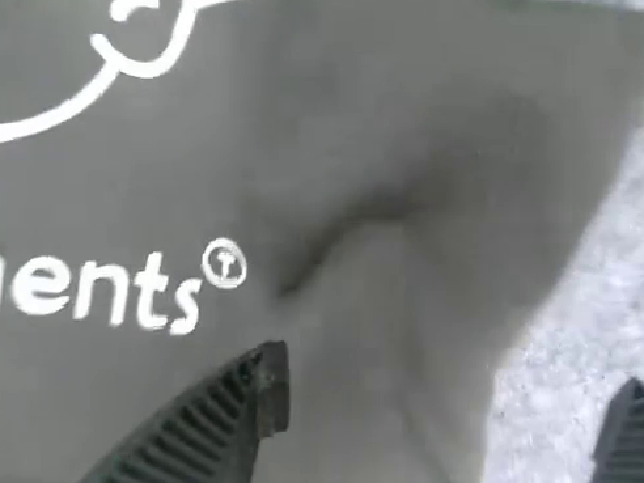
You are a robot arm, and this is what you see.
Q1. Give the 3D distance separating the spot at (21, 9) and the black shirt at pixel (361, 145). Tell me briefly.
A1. Around 3.4 in, point to point.

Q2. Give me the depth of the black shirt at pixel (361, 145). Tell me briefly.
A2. The black shirt at pixel (361, 145) sits about 6.1 in away.

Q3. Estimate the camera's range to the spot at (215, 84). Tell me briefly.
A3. It's 5.8 in away.

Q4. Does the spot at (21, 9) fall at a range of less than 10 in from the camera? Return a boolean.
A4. True

